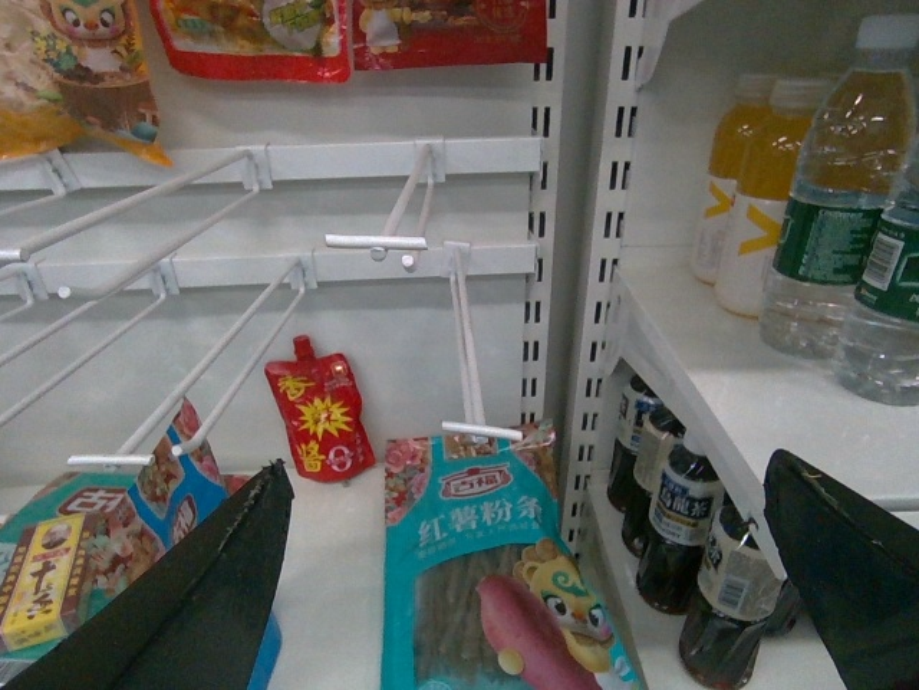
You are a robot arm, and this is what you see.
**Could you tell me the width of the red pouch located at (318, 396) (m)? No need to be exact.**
0.09 m

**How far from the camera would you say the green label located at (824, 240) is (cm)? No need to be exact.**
39 cm

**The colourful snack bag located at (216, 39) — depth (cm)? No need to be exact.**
44 cm

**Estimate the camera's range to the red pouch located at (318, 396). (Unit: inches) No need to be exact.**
25 in

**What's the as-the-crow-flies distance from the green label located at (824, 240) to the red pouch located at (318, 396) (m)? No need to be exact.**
0.49 m

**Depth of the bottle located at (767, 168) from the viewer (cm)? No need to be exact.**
43 cm

